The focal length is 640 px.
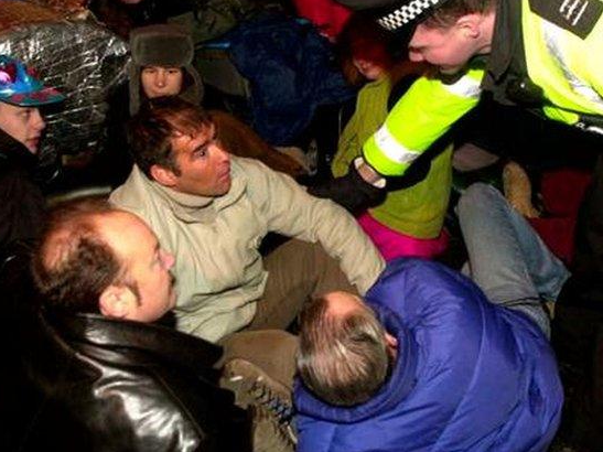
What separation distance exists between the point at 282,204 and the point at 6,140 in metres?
1.18

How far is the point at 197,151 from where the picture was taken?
2389 mm

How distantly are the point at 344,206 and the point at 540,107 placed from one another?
106cm

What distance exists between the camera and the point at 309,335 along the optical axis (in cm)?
171

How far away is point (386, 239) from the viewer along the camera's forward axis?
320 centimetres

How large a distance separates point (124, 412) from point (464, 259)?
2408mm

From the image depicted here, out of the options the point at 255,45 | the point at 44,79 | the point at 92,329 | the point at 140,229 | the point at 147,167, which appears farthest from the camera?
the point at 255,45

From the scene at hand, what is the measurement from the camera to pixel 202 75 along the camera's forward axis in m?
4.09

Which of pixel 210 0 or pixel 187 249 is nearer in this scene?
pixel 187 249

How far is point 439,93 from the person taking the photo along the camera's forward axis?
2342 millimetres

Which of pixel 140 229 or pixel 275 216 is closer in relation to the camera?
pixel 140 229

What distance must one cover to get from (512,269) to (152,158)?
1.52 m

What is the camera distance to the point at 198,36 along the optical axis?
4.11 m

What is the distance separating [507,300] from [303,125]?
1.84m

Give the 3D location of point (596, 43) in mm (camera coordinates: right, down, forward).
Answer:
(779, -480, 1659)

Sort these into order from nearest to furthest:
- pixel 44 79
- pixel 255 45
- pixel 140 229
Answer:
pixel 140 229 → pixel 44 79 → pixel 255 45

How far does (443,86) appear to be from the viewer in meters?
2.32

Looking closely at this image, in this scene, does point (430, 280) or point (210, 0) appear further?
point (210, 0)

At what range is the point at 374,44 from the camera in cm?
328

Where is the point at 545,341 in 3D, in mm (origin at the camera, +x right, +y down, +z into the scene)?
(854, 403, 2181)

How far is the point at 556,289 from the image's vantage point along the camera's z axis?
9.62 feet

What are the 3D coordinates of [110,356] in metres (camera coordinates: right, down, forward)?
(-0.45, 0.31, 1.50)

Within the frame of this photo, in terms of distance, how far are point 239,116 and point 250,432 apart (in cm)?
225
